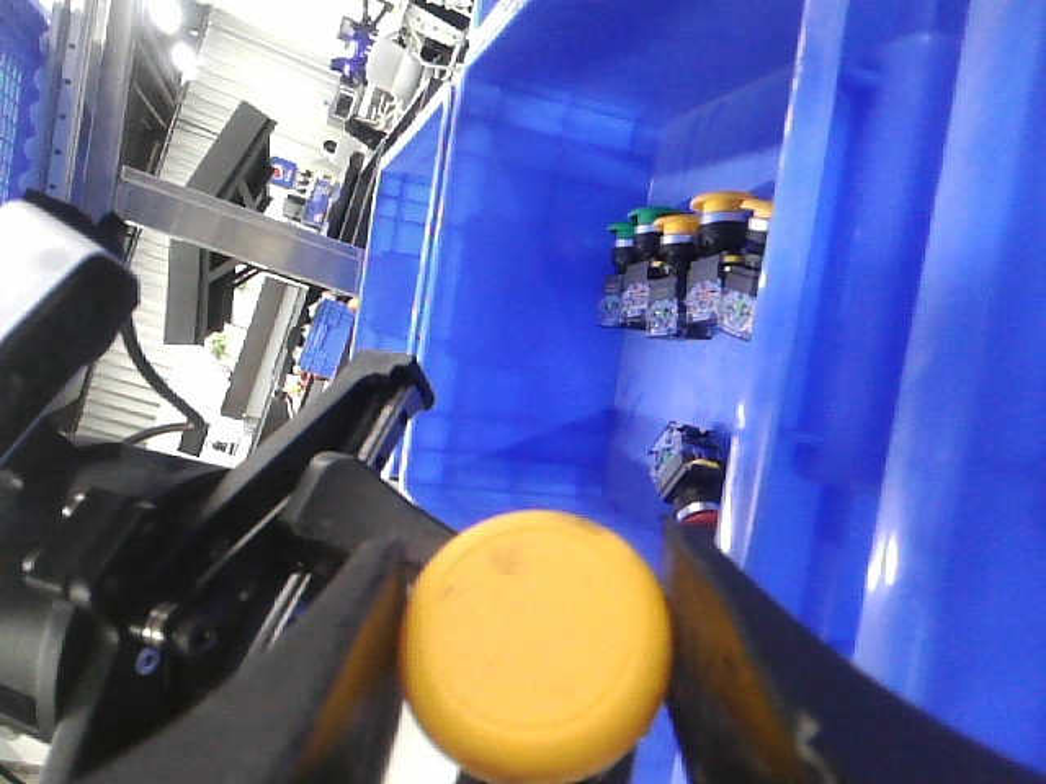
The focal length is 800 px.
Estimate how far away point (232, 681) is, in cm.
7.9
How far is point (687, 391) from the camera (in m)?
0.50
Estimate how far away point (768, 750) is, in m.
0.07
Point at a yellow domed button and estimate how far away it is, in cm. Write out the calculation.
Pixel: (535, 645)
Opposite edges: (401, 647), (670, 647)
Span in pixels = 670 - 401 = 269 px
Physical span ≈ 3.3 cm
Distance from the camera = focal length * physical span / span in pixels = 800 * 3.3 / 269 = 9.8 cm
